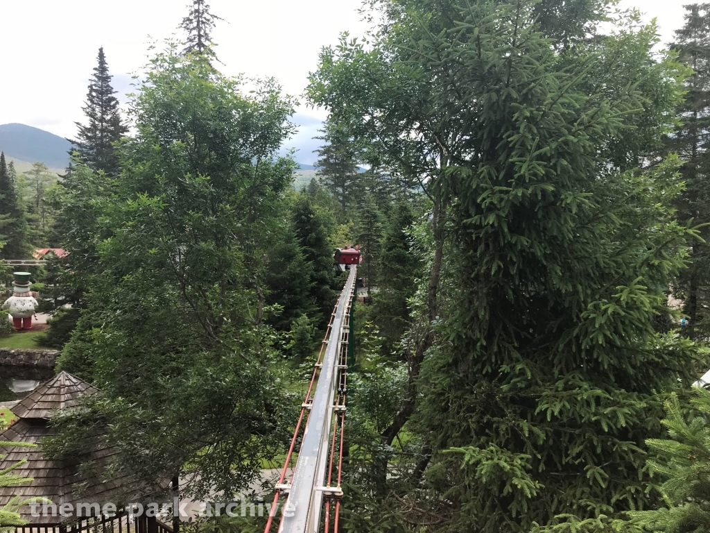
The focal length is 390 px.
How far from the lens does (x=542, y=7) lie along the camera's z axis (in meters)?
5.17

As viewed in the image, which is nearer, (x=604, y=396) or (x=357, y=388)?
(x=604, y=396)

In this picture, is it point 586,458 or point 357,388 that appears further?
point 357,388

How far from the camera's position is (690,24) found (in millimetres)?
13758

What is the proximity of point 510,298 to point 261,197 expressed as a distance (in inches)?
197

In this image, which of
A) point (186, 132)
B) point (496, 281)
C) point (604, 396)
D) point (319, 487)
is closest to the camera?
point (319, 487)

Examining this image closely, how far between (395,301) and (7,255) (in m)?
31.3

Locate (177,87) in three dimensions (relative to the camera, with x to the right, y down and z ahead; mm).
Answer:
(-2811, -2833, 6258)

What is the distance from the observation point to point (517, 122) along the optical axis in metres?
3.89

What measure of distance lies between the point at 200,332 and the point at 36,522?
3.38 meters

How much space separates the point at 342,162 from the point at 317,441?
33543 millimetres

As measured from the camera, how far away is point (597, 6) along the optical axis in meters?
5.08

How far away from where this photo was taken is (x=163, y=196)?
5742 mm

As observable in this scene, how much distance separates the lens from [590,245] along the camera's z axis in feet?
13.1

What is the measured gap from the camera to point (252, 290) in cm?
730

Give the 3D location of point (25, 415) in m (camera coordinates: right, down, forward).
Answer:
(-5.46, 2.46, 6.53)

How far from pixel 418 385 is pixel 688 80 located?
53.2 ft

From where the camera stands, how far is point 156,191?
6.34 meters

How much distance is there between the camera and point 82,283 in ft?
27.3

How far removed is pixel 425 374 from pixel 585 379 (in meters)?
1.71

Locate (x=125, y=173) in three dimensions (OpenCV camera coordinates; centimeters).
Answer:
(-381, -154, 653)

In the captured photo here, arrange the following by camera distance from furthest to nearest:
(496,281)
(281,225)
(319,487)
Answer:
1. (281,225)
2. (496,281)
3. (319,487)

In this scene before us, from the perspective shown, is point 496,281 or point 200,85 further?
point 200,85
